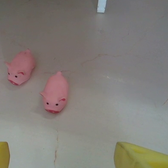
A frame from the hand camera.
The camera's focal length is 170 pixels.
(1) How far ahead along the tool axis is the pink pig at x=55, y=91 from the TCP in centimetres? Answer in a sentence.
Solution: The gripper's remaining advance to be level with the pink pig at x=55, y=91 is 10.8 cm.
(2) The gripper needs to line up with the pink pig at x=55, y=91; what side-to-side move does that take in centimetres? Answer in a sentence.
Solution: Laterally, the pink pig at x=55, y=91 lies away from the gripper tips by 0.7 cm left.
